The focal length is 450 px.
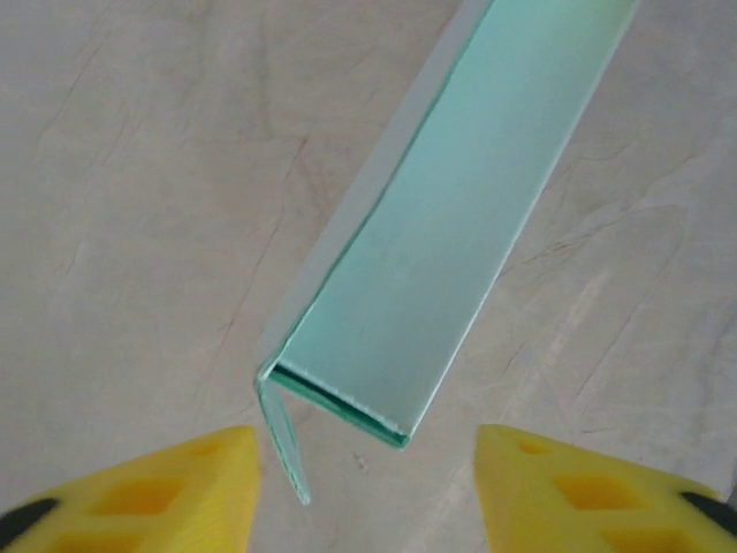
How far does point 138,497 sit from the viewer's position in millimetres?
71

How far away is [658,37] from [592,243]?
12.1 cm

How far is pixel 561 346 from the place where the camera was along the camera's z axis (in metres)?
0.23

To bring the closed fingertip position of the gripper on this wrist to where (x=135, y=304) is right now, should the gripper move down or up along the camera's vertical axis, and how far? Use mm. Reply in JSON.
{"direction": "up", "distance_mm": 23}

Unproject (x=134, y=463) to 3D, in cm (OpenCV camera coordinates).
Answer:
(-3.7, 3.0, 7.3)

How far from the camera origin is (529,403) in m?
0.22

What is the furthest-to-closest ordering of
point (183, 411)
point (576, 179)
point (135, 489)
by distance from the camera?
point (576, 179), point (183, 411), point (135, 489)

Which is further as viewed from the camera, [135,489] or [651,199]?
[651,199]

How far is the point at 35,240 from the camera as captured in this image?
0.21m

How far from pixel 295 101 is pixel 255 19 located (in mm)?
48

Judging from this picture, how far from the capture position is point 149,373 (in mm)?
212

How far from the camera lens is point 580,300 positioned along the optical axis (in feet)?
0.75

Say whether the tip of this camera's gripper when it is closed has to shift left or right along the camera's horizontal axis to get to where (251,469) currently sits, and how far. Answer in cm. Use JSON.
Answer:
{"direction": "left", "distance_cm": 2.3}

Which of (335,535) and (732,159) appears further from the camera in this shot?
(732,159)

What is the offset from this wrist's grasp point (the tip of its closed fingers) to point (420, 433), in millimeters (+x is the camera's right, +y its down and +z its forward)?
(28, 40, 126)

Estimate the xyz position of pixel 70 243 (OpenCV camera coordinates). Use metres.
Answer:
(-0.138, -0.016, 0.213)

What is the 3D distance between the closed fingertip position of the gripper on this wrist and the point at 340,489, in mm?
138

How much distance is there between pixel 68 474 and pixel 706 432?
313 millimetres

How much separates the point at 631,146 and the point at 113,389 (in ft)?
0.94

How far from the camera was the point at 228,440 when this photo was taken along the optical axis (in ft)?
0.27

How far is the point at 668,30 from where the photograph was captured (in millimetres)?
243

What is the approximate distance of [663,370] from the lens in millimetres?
230

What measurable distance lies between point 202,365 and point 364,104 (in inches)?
5.96

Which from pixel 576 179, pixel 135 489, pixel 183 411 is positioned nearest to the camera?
pixel 135 489

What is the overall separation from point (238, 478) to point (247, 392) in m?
0.14

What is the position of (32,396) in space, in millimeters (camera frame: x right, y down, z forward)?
(-152, 55, 207)
